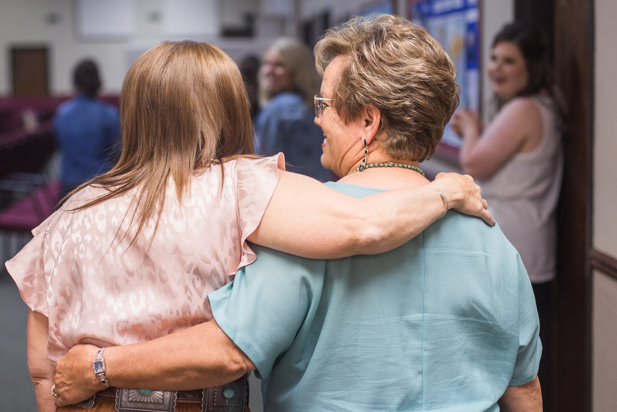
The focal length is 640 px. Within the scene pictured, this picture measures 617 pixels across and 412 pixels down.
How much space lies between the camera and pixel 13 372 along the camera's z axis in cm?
311

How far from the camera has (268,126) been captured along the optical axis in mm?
3292

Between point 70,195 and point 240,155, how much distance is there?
31cm

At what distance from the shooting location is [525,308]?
1.13 metres

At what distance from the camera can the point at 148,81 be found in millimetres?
1069

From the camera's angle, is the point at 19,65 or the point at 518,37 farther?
the point at 19,65

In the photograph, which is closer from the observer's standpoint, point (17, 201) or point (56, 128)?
point (56, 128)

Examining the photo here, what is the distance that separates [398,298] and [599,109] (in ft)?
4.36

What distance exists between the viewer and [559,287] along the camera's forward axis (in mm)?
2417

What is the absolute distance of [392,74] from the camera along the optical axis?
105 cm

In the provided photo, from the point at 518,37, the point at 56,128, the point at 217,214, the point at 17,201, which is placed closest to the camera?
the point at 217,214

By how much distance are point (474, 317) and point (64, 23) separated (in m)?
16.8

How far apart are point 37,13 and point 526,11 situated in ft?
51.7

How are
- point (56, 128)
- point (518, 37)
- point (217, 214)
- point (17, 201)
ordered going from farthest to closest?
point (17, 201) > point (56, 128) > point (518, 37) > point (217, 214)

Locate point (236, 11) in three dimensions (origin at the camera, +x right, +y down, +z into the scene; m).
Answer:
(-1.88, -5.10, 16.68)

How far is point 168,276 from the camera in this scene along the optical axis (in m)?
1.02

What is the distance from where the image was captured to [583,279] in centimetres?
220

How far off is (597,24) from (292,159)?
5.30 ft

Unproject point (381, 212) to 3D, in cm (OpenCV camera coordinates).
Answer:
(11, 1, 96)

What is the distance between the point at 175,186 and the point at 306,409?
42 centimetres

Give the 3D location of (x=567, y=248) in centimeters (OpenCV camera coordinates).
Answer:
(95, 16, 234)

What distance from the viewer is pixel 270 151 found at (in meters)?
3.22

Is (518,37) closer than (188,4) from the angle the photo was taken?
Yes
